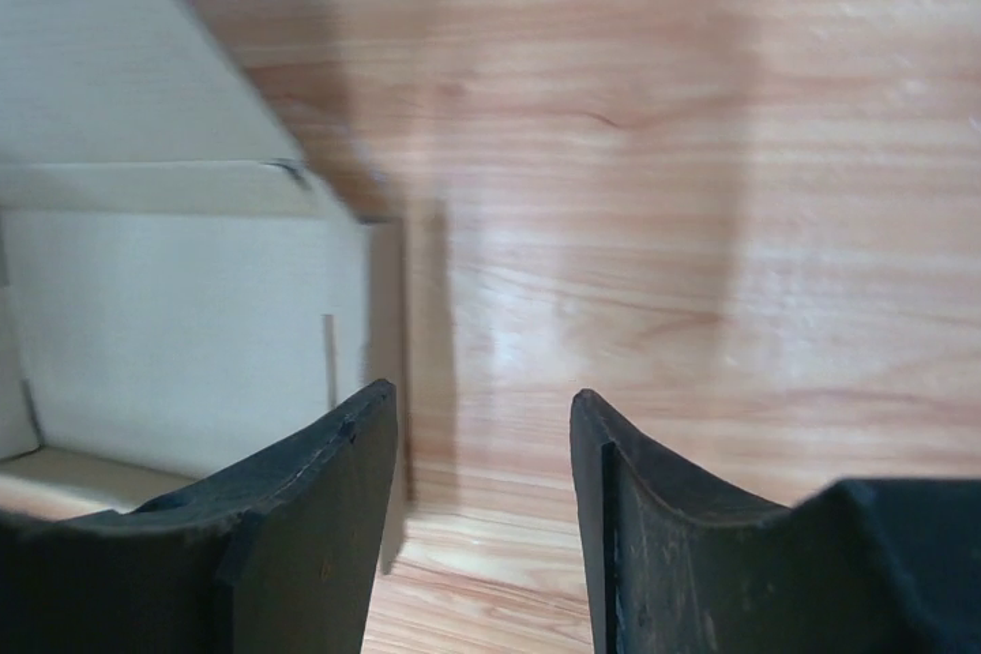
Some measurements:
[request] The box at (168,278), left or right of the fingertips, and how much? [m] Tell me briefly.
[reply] Roughly 0.15 m to the left.
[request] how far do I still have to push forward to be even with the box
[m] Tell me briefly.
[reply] Still 0.10 m.
